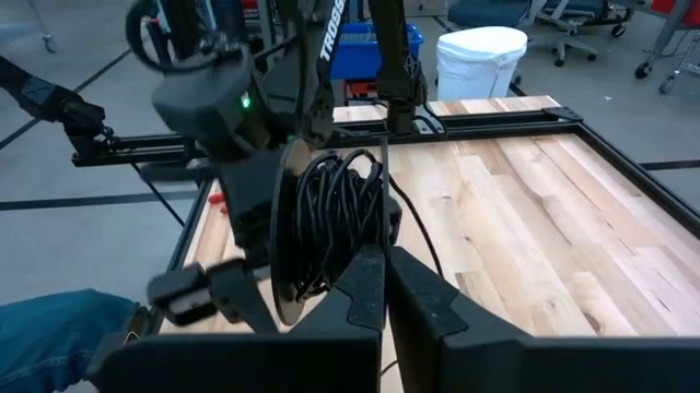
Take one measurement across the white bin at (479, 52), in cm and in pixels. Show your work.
Physical span: about 37.5 cm
Edges: (438, 64), (516, 62)
Span in pixels = sqrt((516 - 438)^2 + (64 - 62)^2) = 78 px
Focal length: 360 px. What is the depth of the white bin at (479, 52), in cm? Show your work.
Distance from the camera = focal length * physical span / span in pixels = 360 * 37.5 / 78 = 173.1 cm
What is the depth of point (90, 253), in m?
1.525
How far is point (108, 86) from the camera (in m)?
2.918
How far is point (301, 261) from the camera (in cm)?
12.8
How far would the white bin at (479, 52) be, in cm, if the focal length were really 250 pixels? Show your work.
Distance from the camera = focal length * physical span / span in pixels = 250 * 37.5 / 78 = 120.2 cm
